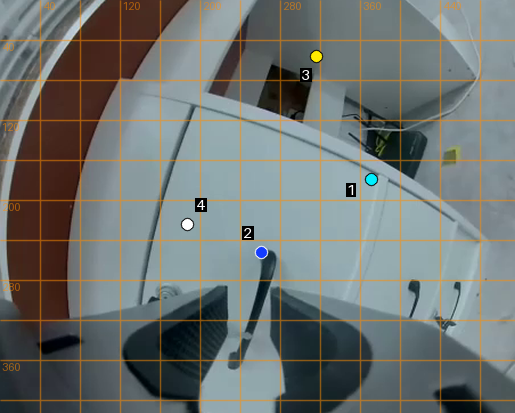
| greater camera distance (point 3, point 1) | point 3 |
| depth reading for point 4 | 0.124 meters |
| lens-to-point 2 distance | 0.130 meters |
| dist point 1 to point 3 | 0.617 meters |
